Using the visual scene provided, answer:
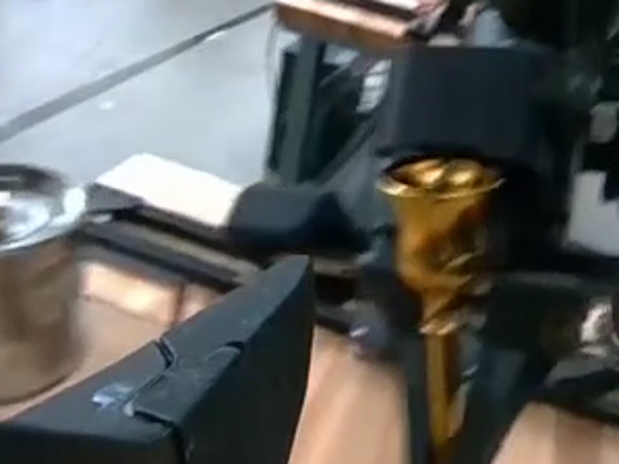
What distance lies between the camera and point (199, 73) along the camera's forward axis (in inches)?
134.28

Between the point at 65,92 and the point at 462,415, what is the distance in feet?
9.975

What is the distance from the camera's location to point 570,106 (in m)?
0.175

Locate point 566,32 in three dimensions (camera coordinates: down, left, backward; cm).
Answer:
(-6.6, -8.5, -20.9)

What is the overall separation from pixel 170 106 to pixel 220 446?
3085 millimetres

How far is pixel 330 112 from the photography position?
2.139 metres

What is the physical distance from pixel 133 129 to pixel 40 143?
1.168 ft

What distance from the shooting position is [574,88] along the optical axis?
176mm

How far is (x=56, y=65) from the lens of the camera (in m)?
3.227

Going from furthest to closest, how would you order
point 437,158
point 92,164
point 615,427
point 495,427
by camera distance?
point 92,164 > point 615,427 > point 495,427 > point 437,158

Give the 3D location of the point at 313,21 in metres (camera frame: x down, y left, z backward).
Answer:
(-0.505, -0.013, -1.596)

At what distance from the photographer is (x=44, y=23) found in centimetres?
363.6

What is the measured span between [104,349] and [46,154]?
231.9 cm

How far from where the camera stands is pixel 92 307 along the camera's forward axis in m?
0.418

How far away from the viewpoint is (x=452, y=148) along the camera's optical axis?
0.566 ft

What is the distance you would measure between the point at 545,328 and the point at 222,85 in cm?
325.5

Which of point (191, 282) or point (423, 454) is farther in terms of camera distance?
point (191, 282)

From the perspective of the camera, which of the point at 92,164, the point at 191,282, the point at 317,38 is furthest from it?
the point at 92,164

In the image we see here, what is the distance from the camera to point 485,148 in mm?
169

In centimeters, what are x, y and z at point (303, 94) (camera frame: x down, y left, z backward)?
(-35.2, 1.1, -171.3)

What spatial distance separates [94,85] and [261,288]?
321.5cm

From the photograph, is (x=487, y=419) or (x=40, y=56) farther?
(x=40, y=56)

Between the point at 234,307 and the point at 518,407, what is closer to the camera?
the point at 234,307
